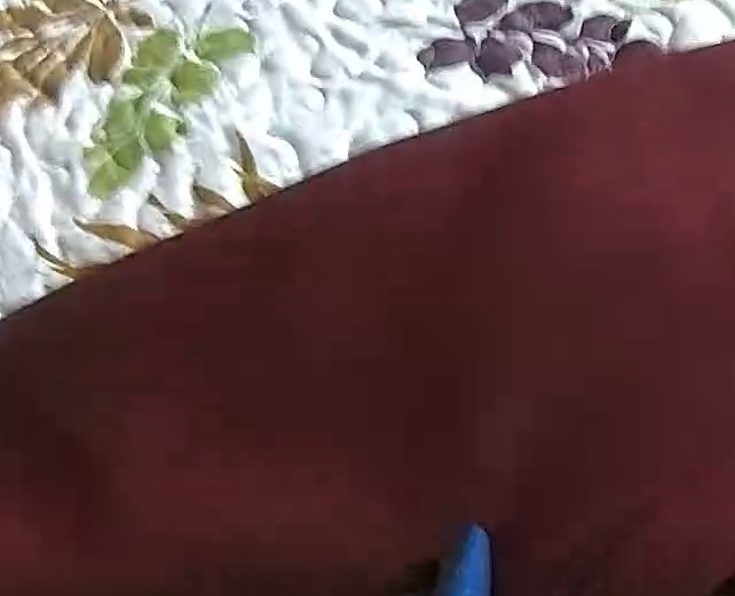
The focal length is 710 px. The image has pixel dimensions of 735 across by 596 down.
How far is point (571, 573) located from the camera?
10.7 centimetres

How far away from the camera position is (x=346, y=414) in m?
0.135

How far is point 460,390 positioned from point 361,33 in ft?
0.518

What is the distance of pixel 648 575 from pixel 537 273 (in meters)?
0.068

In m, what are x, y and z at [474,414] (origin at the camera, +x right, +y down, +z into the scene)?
(0.020, 0.022, 0.129)

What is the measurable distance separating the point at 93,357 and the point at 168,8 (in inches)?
7.34

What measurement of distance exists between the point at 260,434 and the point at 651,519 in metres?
0.075

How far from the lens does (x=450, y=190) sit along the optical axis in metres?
0.166

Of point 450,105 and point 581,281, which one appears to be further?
point 450,105

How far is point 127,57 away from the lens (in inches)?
10.18

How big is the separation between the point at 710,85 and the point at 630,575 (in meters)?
0.145

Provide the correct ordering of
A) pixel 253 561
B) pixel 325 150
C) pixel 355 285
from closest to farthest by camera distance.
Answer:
pixel 253 561
pixel 355 285
pixel 325 150

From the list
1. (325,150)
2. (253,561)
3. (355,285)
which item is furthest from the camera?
(325,150)

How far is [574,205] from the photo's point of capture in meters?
0.156

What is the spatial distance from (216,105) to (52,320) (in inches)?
3.76

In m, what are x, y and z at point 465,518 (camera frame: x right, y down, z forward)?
(0.016, 0.038, 0.118)

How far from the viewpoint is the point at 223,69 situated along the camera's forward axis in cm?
24.0

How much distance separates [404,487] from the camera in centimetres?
12.4

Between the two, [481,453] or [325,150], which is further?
[325,150]

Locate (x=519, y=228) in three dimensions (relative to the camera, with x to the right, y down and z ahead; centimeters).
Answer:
(3.3, -1.6, 15.5)

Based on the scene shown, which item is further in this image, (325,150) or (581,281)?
(325,150)

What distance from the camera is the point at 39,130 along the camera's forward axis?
239 mm

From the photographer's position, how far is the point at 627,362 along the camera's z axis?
0.129 meters
